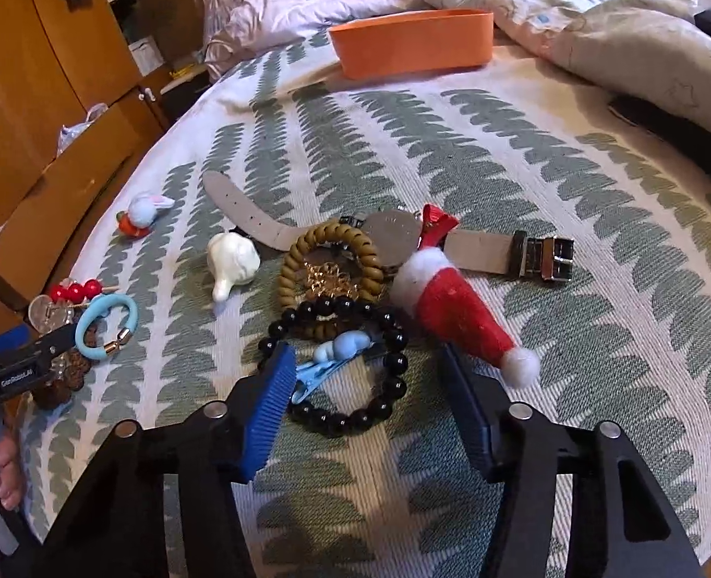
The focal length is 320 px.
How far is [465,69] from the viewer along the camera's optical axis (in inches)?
11.85

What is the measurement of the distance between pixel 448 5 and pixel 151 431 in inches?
33.72

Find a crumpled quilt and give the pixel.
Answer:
(608, 27)

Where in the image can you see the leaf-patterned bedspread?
(582,183)

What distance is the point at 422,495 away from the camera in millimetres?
99

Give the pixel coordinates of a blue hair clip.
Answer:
(326,361)

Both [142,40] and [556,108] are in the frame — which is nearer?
[556,108]

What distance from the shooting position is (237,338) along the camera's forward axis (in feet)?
0.548

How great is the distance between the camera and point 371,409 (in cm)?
11.8

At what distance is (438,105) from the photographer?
22.6cm

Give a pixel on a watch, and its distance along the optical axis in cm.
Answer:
[399,241], 15.5 cm

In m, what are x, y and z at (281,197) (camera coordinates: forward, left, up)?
(0.217, 0.052, 0.064)

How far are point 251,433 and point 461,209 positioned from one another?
14.4 cm

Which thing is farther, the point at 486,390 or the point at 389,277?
the point at 389,277

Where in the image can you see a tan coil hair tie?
(332, 267)

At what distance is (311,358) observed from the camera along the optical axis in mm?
147

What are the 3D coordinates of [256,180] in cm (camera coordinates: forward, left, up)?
(26.1, 8.7, 9.3)

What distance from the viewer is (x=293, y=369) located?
118 millimetres

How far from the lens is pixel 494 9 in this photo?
1.063ft

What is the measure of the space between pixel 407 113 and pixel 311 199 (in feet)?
0.362

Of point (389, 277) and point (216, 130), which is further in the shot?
point (216, 130)

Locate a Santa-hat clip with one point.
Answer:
[457, 309]

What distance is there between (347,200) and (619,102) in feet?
1.003
